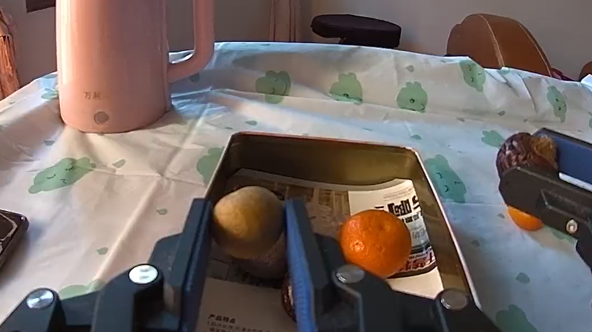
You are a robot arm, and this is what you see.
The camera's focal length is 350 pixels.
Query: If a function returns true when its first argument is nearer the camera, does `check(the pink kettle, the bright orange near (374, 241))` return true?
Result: no
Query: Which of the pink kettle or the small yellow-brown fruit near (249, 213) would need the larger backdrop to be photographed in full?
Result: the pink kettle
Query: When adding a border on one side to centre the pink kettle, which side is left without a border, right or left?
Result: right
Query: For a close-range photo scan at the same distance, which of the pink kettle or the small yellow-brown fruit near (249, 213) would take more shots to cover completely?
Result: the pink kettle
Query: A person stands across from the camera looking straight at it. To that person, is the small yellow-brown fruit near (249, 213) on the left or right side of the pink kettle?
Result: left
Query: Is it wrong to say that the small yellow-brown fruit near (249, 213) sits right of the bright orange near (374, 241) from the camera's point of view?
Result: yes
